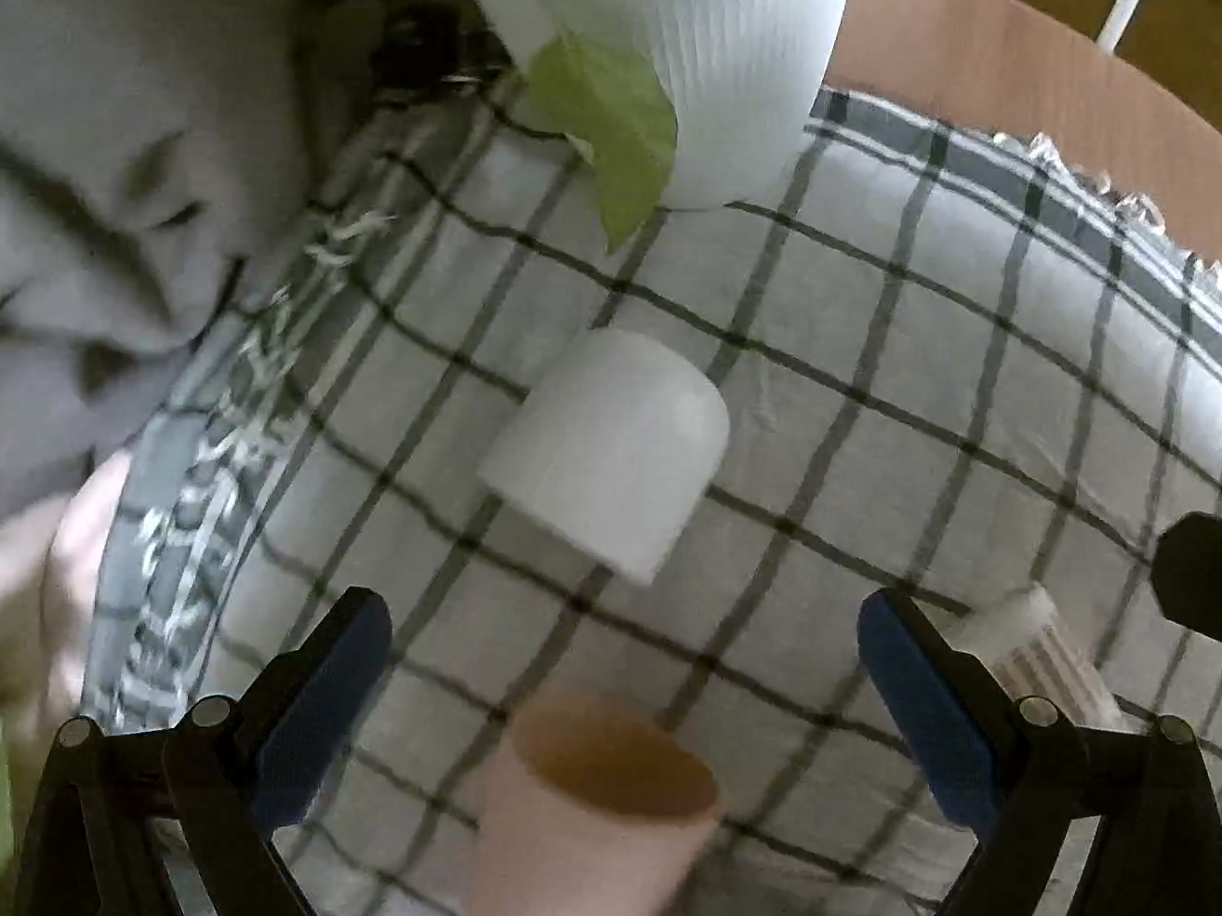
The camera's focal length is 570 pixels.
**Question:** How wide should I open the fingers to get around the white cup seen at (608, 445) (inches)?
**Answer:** 2.5

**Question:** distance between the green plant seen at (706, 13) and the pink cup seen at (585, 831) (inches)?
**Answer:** 8.9

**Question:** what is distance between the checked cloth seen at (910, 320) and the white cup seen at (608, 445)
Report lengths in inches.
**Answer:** 5.7

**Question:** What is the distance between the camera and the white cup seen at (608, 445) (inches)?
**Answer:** 6.5

